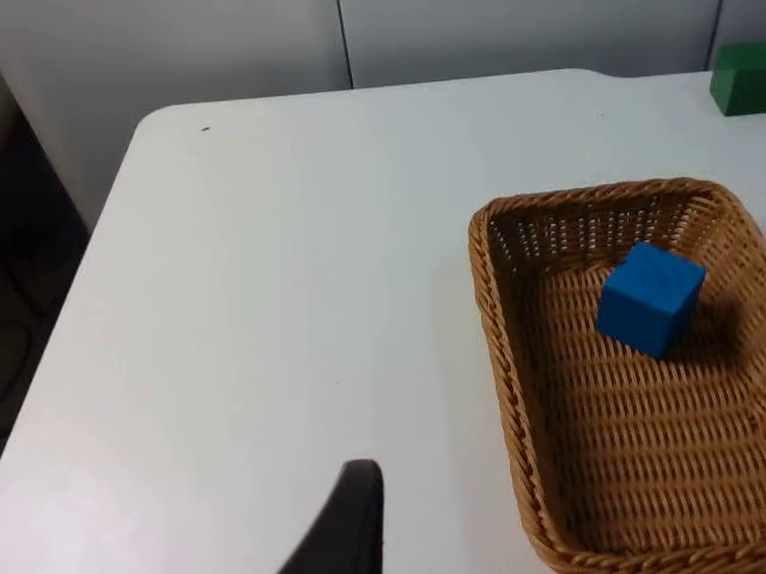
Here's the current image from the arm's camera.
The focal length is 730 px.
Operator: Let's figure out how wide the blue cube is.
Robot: 0.063 m
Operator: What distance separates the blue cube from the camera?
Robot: 0.484 m
